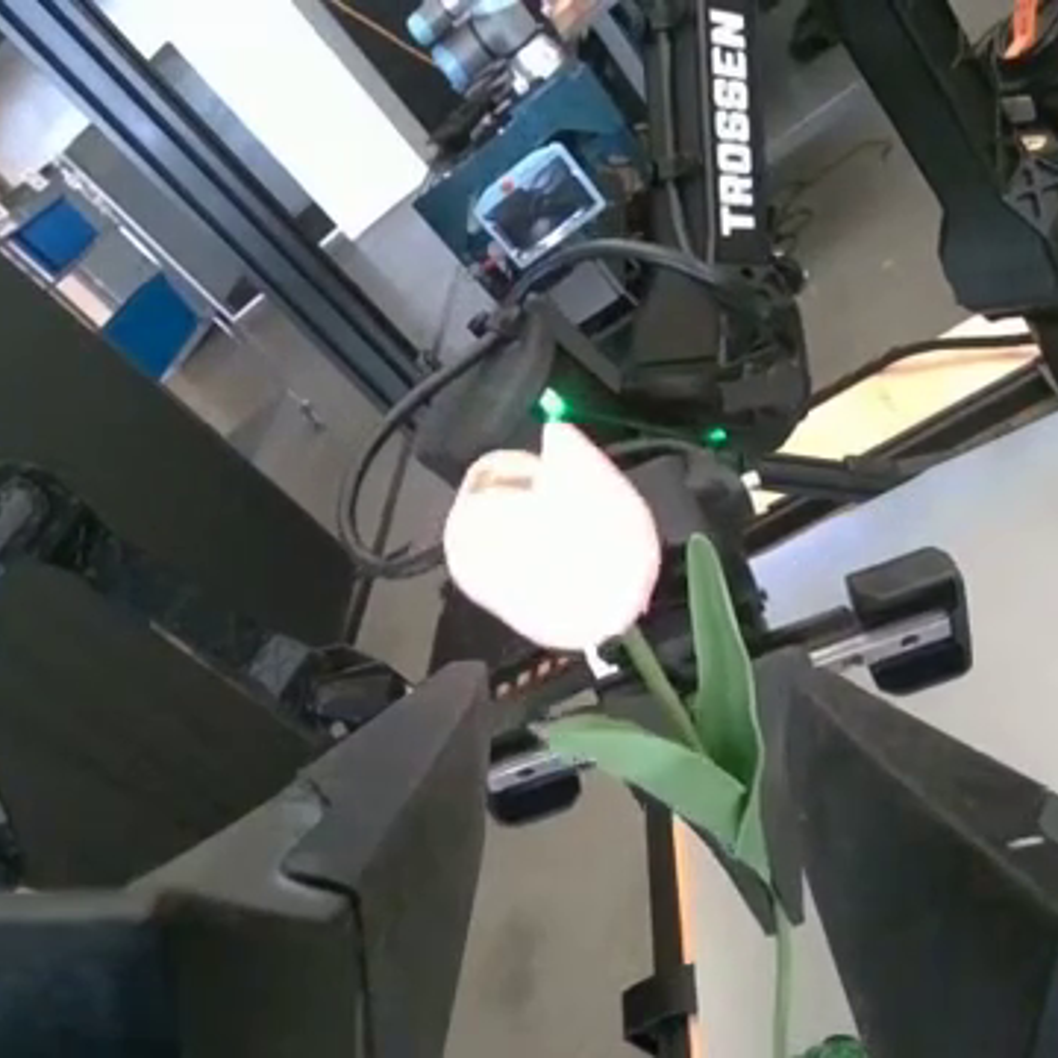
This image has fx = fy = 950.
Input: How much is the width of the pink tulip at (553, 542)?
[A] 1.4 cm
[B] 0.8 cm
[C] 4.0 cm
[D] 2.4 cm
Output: [C] 4.0 cm
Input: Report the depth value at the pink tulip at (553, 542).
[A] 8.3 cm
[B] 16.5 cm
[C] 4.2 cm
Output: [B] 16.5 cm
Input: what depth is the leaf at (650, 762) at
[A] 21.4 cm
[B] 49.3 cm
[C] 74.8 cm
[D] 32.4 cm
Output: [A] 21.4 cm
